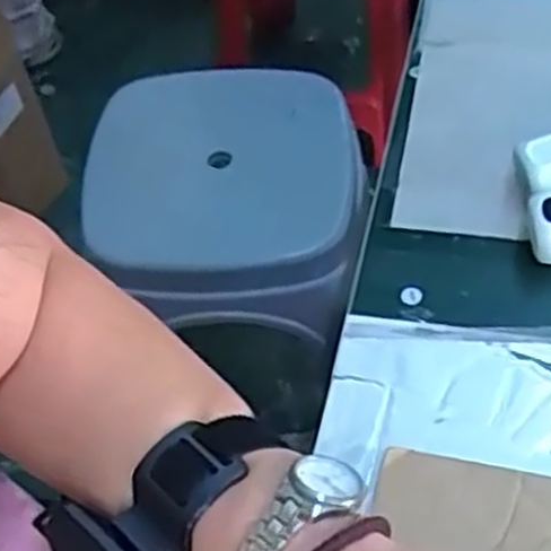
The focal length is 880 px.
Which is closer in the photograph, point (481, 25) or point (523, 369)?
point (523, 369)

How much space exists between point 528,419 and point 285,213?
484 millimetres

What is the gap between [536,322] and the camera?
43.9cm

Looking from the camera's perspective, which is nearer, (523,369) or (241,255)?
(523,369)

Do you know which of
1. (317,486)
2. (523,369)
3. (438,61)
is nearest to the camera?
(317,486)

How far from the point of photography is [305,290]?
2.829 ft

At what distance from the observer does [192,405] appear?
13.58 inches

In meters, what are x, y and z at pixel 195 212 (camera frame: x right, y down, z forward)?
(-0.077, -0.061, 0.875)

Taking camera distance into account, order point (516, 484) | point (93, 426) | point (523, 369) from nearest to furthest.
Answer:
1. point (93, 426)
2. point (516, 484)
3. point (523, 369)

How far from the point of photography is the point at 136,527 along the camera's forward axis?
33.5 centimetres

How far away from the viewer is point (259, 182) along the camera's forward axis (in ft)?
2.96

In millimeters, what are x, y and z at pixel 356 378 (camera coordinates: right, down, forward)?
(40, 51, 431)

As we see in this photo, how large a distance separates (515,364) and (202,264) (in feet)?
1.55

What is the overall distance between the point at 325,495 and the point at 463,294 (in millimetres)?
185

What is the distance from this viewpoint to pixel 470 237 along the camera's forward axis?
478 millimetres

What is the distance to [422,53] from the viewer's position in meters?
0.57

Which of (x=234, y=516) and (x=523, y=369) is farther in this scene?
(x=523, y=369)

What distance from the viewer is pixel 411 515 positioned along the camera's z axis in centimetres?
38.3

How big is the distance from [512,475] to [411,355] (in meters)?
0.08

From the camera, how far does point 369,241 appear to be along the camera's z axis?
1.602 ft

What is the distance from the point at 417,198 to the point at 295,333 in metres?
0.41

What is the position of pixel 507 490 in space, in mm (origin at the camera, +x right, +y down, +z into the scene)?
(103, 96, 385)

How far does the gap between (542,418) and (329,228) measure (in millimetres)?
453
